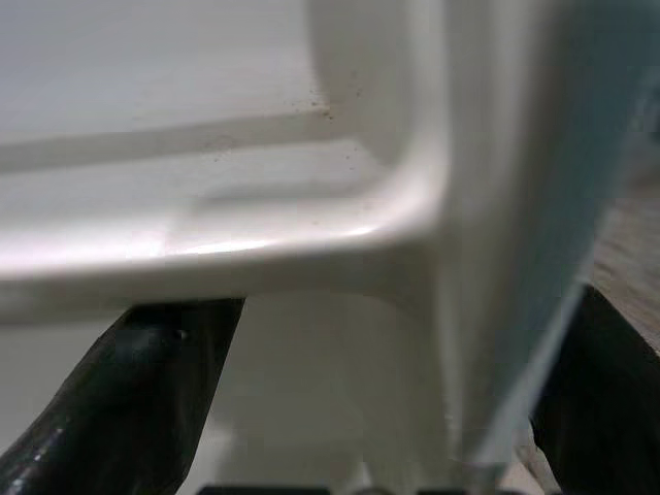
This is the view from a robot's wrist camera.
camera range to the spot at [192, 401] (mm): 69
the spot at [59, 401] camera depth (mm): 60
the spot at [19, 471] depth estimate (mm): 56
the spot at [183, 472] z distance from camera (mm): 71
